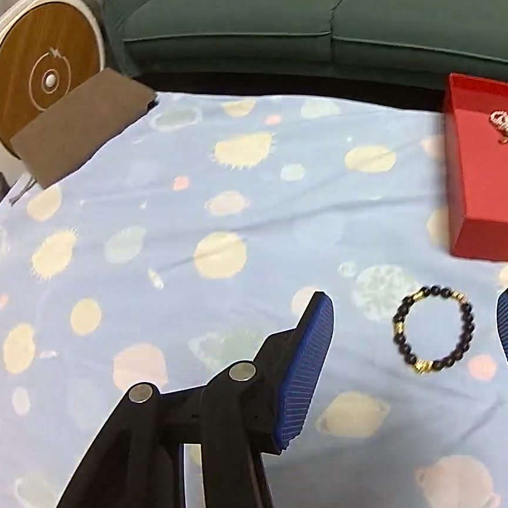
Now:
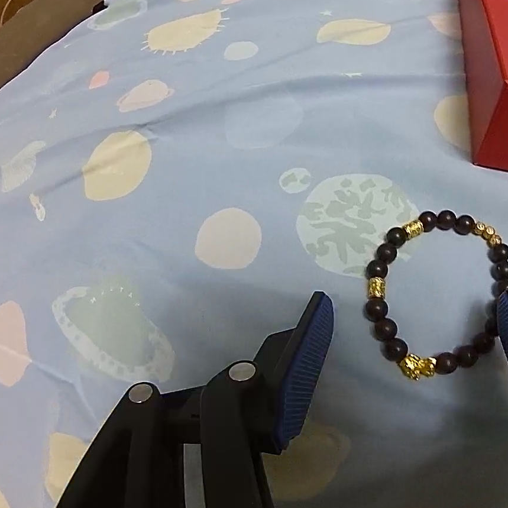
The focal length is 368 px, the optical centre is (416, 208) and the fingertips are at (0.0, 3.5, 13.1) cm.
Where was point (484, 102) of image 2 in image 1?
[457, 216]
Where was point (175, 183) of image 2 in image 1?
[269, 270]
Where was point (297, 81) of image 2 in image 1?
[340, 204]
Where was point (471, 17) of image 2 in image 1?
[452, 140]
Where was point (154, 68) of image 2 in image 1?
[227, 180]
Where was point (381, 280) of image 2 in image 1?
[402, 324]
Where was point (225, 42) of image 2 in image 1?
[279, 164]
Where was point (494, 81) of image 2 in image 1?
[461, 207]
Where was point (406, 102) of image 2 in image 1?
[409, 216]
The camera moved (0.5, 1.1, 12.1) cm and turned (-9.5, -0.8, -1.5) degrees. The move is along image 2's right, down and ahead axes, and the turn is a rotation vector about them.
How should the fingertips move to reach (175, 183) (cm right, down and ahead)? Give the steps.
Match in image 1: (269, 270)
Lens distortion: too large to triangulate
Depth by eye ≈ 14.4 cm
Right of the camera ≈ -11.2 cm
Down from the camera ≈ -1.2 cm
Offset = (right, down, depth) - fingertips = (-11.2, -1.2, 14.4) - (0.0, 3.5, 13.1) = (-11.2, -4.7, 1.3) cm
Between the fingers? no
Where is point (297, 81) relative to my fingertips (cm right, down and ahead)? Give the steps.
Match in image 1: (340, 204)
Lens distortion: too large to triangulate
Depth by eye ≈ 19.0 cm
Right of the camera ≈ -6.7 cm
Down from the camera ≈ -7.1 cm
Offset = (right, down, depth) - fingertips = (-6.7, -7.1, 19.0) - (0.0, 3.5, 13.1) = (-6.7, -10.6, 5.9) cm
Between the fingers? no
